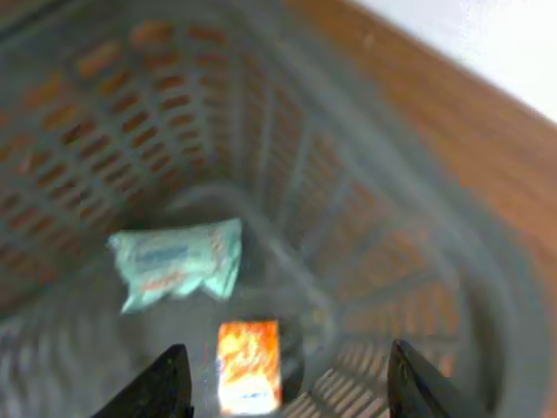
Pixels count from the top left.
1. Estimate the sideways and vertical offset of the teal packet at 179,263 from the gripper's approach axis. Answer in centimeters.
left by 10.4 / down by 14.2
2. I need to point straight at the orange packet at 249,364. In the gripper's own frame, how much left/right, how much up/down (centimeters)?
left by 3.8 / down by 21.3
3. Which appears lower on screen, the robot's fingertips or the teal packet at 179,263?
the robot's fingertips
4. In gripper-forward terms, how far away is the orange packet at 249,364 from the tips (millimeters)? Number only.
210
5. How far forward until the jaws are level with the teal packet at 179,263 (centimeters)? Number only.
26.4
